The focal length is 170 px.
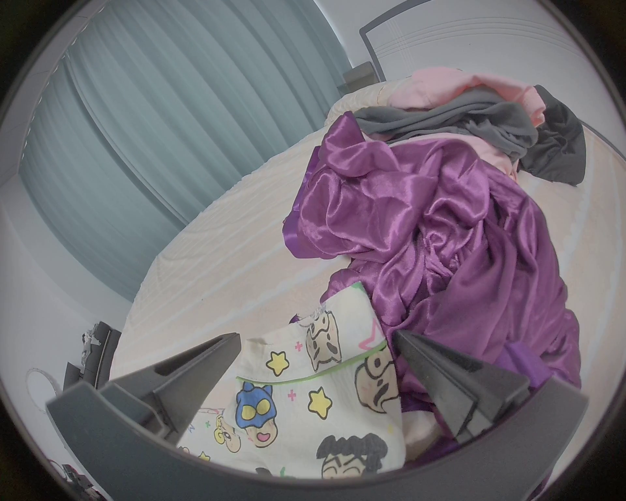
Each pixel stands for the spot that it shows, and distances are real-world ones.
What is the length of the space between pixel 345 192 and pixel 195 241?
61.7 cm

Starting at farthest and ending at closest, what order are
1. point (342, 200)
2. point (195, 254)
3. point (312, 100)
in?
point (312, 100)
point (195, 254)
point (342, 200)

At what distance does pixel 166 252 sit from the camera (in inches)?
31.81

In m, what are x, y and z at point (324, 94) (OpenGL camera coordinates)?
(0.091, 1.148, -0.972)

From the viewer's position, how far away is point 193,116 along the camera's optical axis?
0.787 metres

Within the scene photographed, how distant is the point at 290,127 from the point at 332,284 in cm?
126.9

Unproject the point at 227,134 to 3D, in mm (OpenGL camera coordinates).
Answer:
(-576, 788, -932)

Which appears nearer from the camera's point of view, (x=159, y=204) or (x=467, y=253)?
(x=467, y=253)

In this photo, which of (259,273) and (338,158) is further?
(259,273)

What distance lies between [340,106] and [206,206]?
3.826 ft

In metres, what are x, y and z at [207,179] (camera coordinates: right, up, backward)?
(-0.773, 0.525, -1.073)

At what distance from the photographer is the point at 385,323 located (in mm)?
98

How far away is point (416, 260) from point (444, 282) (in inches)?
0.88

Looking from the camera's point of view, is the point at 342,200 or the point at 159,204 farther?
the point at 159,204

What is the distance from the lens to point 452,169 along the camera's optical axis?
0.076 metres

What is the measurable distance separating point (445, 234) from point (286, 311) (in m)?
0.153

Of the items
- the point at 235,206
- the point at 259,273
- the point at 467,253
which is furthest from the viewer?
the point at 235,206

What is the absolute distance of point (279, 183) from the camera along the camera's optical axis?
1.468ft

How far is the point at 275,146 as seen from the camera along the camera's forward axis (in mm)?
1072

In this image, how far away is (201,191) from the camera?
1110 mm

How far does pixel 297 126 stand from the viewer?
3.362ft

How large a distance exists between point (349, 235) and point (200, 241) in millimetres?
568

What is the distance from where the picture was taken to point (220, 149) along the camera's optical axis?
3.209 feet
